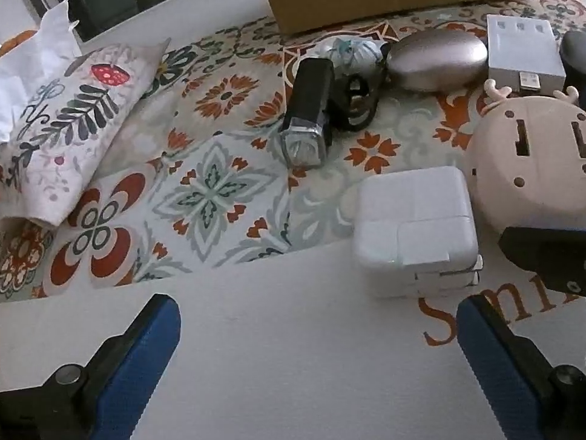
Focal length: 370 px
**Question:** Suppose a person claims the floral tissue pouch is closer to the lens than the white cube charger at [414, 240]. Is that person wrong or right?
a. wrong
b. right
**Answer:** a. wrong

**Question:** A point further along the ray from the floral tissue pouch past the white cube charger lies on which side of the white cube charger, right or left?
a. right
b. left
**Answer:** a. right

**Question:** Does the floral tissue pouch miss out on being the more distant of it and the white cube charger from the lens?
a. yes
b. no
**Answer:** b. no

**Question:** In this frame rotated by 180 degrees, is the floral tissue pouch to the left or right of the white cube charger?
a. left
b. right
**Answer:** b. right

